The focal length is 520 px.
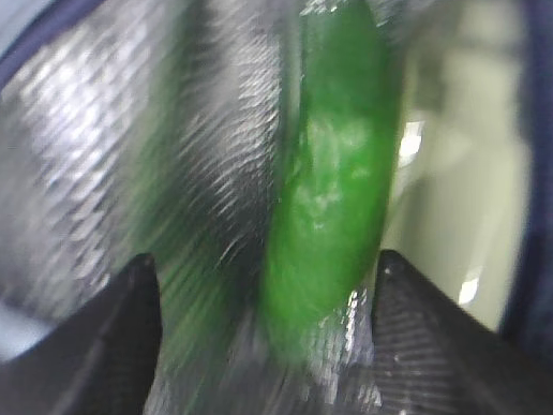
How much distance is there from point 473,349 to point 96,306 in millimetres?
62

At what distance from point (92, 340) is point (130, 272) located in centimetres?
2.5

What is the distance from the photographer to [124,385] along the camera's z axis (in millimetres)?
92

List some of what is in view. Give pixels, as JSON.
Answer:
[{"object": "blurred cucumber", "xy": [334, 186]}]

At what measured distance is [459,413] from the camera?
0.236ft

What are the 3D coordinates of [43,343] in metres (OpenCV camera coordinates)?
(-0.036, 0.021, 0.082)

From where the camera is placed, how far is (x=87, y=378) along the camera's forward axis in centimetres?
7.2

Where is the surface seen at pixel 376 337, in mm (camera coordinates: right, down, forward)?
(21, 27, 111)

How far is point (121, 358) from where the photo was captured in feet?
0.292

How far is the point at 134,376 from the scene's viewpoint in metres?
0.098

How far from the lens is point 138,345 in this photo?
0.099 meters

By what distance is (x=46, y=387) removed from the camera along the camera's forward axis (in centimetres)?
7.0

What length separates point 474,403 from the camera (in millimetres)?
69
